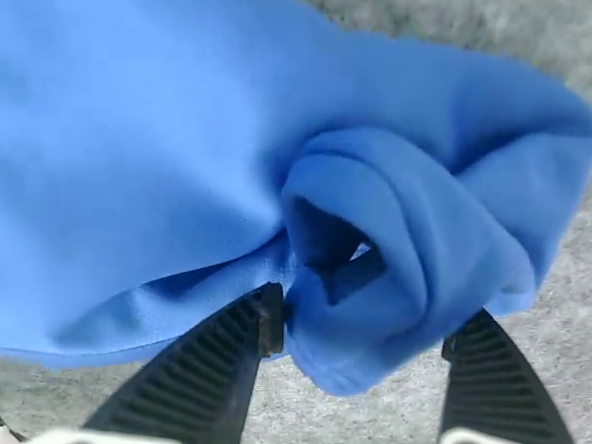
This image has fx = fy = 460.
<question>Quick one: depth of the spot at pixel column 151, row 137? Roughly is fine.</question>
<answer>~116 mm</answer>
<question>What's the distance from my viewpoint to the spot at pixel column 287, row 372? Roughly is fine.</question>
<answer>~211 mm</answer>
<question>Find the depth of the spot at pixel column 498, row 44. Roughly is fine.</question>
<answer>~128 mm</answer>
